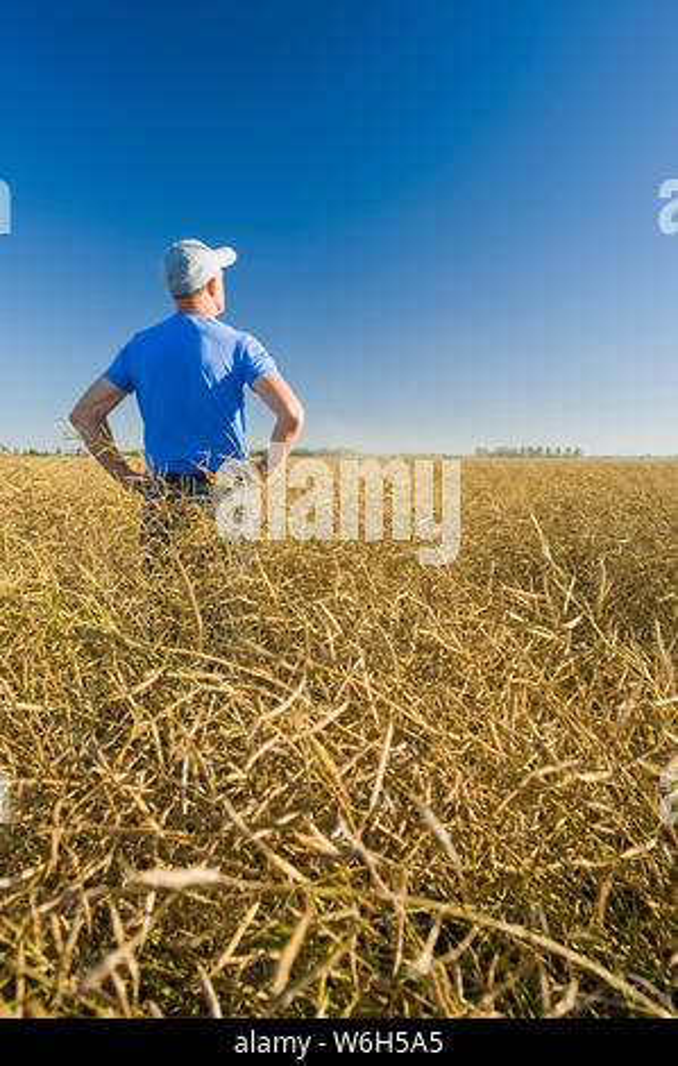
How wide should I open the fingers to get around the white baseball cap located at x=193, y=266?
0.17 meters.
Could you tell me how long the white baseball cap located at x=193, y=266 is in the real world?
0.27 meters.
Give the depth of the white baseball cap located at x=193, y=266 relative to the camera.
2.21 meters.
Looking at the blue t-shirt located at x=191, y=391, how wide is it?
0.54 meters.
